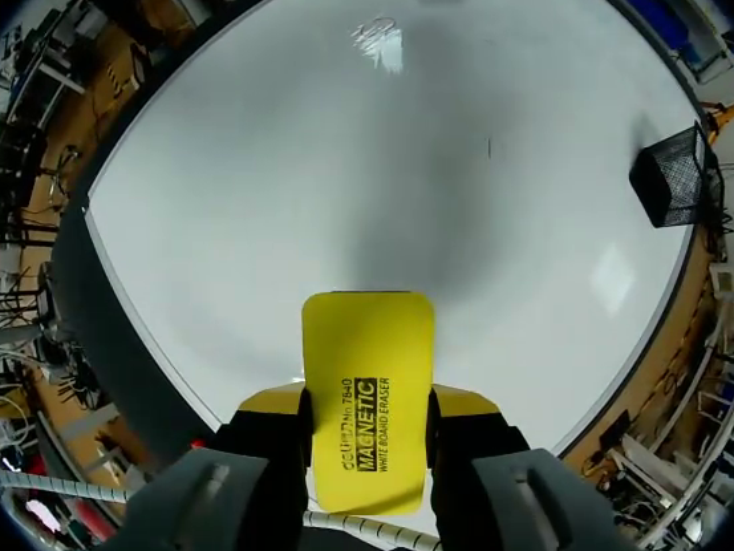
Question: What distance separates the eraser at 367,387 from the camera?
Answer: 9.1cm

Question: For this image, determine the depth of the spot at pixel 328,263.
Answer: 19.7cm

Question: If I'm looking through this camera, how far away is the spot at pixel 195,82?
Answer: 20.0cm

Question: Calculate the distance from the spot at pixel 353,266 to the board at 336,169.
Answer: 7.3cm

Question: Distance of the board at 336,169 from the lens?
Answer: 19.5cm

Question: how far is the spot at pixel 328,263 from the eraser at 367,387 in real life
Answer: 11.9cm

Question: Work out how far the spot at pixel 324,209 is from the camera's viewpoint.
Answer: 19.6cm

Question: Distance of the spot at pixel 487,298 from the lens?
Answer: 19.2cm

